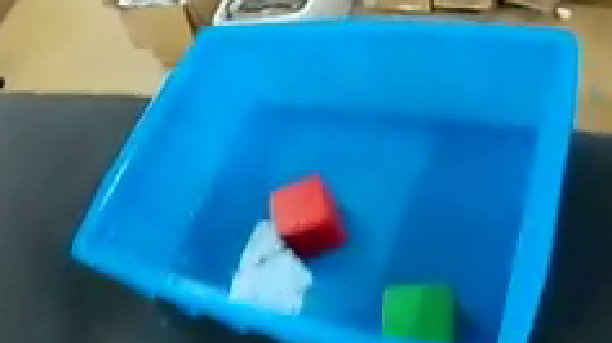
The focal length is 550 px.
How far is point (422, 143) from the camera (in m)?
0.31
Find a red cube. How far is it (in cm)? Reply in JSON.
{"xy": [311, 215], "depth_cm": 27.2}
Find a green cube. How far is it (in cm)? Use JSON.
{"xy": [414, 313], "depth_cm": 24.5}
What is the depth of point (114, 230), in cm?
28.1
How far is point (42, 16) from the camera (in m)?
2.31
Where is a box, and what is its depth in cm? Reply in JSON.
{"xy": [331, 60], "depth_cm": 31.1}
